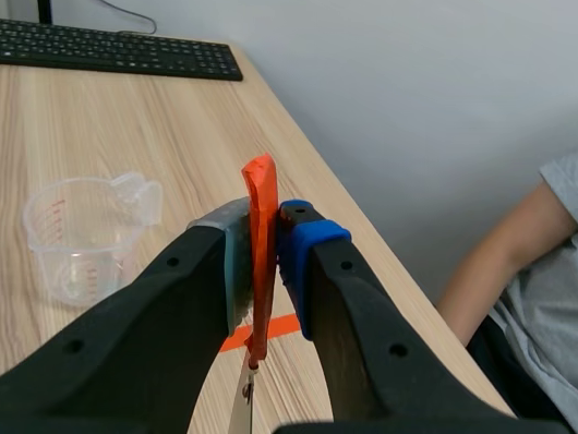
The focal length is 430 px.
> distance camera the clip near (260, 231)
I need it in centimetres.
Maybe 11.4 cm.
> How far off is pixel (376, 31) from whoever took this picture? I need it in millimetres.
Depth: 789 mm.
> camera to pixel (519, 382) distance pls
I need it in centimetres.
The depth is 63.1 cm.
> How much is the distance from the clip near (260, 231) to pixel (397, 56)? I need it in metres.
About 0.790 m.
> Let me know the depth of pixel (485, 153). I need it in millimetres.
Maybe 863 mm.
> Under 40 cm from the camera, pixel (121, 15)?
No
